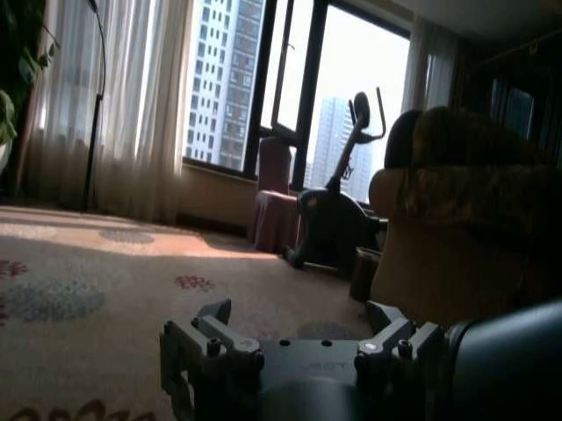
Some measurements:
Comparing how far pixel [236, 253] and pixel [332, 52] are from the camera, the nearer is pixel [236, 253].
Pixel [222, 133] lies at a distance from pixel [29, 370] of about 2.67 metres.
Weighing pixel [236, 262] against pixel [222, 133] for camera distance, the nearer is pixel [236, 262].
In this image, the depth of pixel [431, 99] is roughly 3.55 metres.
The distance between the lens and pixel [70, 249] is 1.57 metres.
Measured from the camera, pixel [29, 370] is 0.71 metres away.
